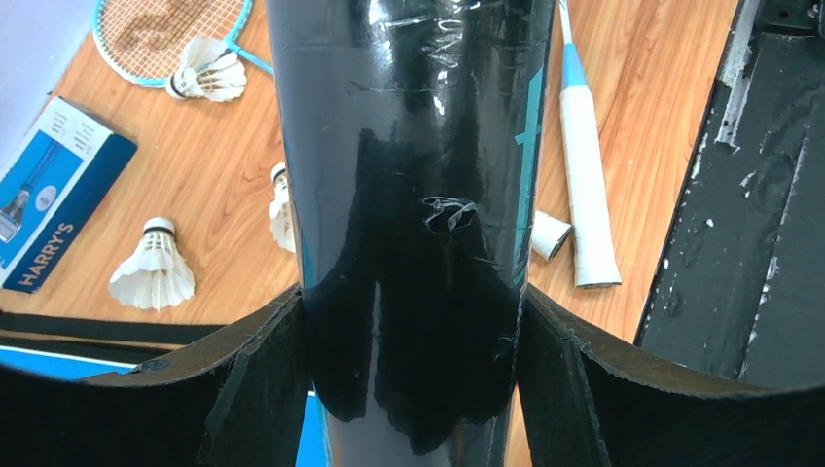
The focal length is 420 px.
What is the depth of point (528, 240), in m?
0.105
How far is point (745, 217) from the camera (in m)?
0.298
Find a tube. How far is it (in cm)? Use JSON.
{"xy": [411, 77], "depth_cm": 7.9}
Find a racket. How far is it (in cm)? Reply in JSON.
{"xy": [144, 29], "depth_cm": 50.4}
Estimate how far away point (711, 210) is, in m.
0.306
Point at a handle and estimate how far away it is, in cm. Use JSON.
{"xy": [596, 269], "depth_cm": 29.3}
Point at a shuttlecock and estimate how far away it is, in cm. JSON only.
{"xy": [153, 279], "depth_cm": 36.6}
